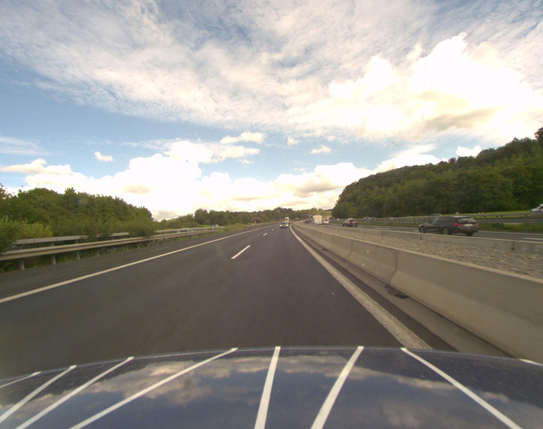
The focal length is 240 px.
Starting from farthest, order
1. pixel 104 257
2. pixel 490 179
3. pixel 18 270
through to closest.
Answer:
pixel 490 179
pixel 104 257
pixel 18 270

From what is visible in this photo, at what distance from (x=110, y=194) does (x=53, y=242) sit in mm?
67923

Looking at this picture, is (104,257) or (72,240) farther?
(104,257)

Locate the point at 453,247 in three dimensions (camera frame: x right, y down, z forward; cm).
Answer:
(536, 96, 703)

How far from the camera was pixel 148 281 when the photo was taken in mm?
7307

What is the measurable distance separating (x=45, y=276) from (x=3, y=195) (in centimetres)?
4160

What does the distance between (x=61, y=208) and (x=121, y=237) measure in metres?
44.8

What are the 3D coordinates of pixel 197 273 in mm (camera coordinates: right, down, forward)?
(-2505, 2010, 8337)

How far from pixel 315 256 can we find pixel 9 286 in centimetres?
1062

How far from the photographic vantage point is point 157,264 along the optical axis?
10.5 meters

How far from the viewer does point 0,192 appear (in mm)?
37340

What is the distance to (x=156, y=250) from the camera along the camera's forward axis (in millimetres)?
15811

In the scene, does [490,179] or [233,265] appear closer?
[233,265]

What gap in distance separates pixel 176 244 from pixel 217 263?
38.2ft

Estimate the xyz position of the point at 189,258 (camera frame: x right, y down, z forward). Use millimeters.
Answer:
(-3923, 2133, 11779)

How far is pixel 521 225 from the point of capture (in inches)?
760

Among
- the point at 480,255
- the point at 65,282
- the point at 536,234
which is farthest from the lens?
the point at 536,234

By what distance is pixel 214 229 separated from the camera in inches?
1501

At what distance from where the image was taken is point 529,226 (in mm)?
18649

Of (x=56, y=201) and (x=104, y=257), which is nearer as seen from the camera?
(x=104, y=257)

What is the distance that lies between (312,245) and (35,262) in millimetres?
14697

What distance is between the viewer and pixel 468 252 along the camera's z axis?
20.2 ft

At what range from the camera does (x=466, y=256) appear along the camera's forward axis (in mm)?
5710
